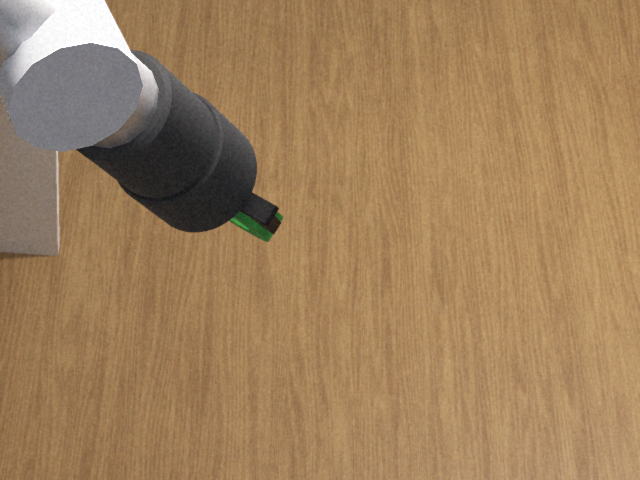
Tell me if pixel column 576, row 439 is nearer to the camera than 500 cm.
Yes.

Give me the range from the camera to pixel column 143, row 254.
232 cm.

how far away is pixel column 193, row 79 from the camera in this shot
260 cm.

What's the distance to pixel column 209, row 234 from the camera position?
236 cm.

